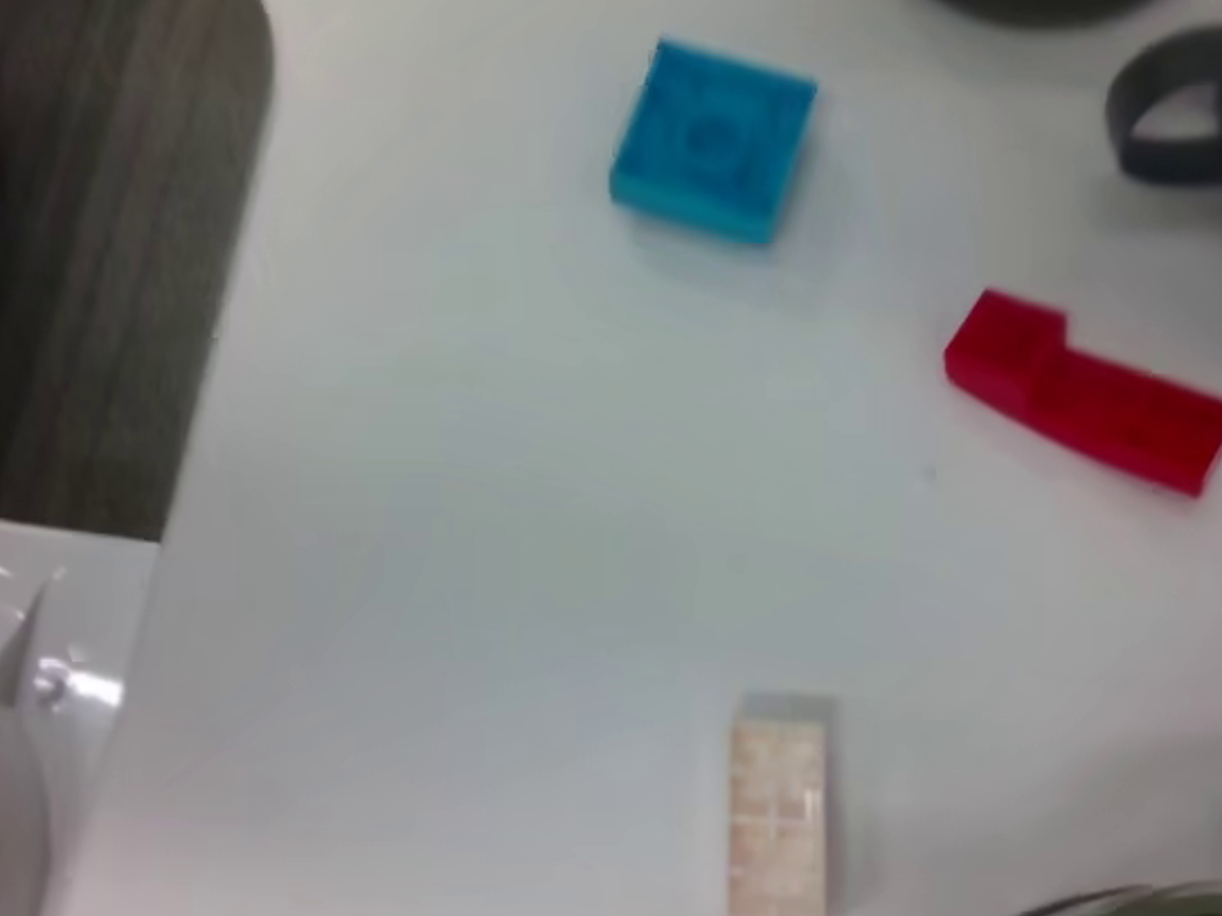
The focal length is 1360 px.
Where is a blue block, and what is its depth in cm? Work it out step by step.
Location: (714, 138)
Edges: (687, 223), (733, 61)
Apparent size = √((733 − 687)² + (223 − 61)²) = 168 px
Physical size ≈ 3.5 cm
Depth = focal length × physical size / apparent size = 1360 × 3.5 / 168 = 28.3 cm
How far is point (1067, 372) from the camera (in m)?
0.253
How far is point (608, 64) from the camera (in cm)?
28.4
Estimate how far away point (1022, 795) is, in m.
0.234
